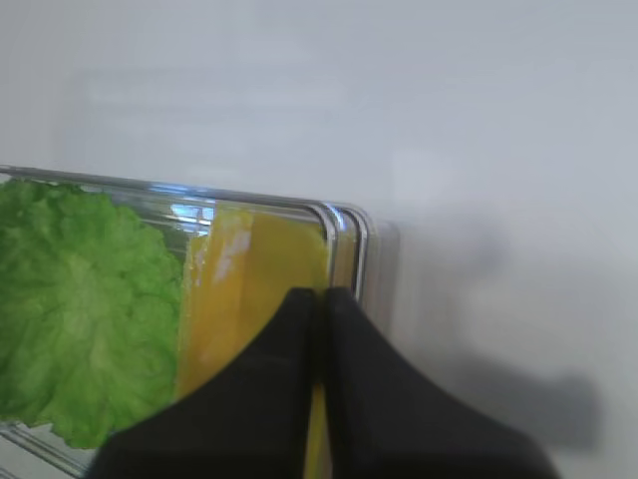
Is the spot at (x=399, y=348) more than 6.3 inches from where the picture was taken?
yes
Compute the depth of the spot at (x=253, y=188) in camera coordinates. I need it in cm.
approximately 23.6 centimetres
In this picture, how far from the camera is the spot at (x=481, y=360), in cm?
approximately 18.5 centimetres
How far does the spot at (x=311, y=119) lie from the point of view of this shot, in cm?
approximately 22.2 centimetres
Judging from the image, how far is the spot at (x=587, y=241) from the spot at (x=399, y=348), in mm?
approximately 81 millimetres
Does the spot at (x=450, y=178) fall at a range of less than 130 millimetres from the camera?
no
